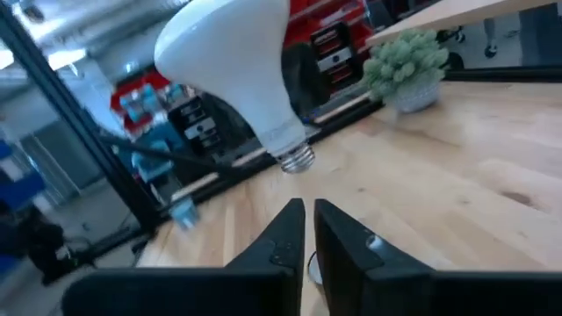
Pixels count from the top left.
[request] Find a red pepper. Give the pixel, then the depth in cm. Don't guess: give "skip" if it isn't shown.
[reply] skip
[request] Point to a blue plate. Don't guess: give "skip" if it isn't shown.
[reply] skip
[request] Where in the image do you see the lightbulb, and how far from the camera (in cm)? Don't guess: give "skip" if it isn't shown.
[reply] <237, 61>, 17.1 cm
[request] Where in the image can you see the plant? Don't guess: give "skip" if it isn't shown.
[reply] <406, 65>
